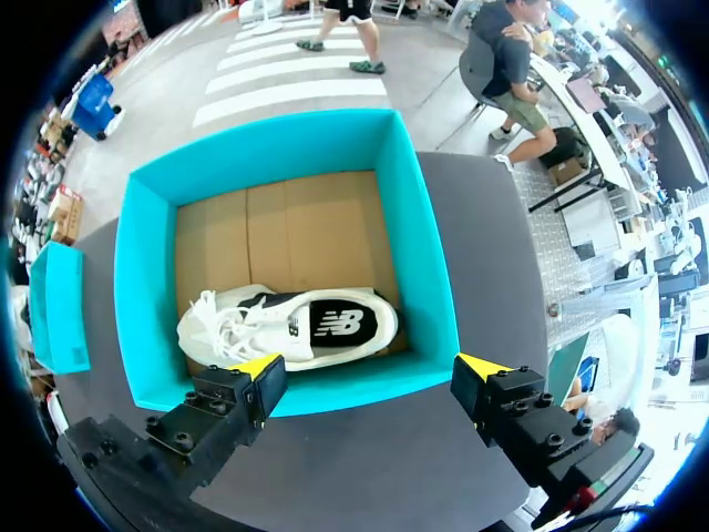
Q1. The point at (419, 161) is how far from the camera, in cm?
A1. 38.6 cm.

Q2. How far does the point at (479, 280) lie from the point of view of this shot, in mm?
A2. 371 mm.

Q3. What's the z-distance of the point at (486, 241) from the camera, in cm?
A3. 38.5 cm.

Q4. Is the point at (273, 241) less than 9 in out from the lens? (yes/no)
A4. No.

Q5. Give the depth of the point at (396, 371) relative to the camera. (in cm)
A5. 23.5 cm.

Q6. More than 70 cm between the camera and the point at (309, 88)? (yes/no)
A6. Yes.

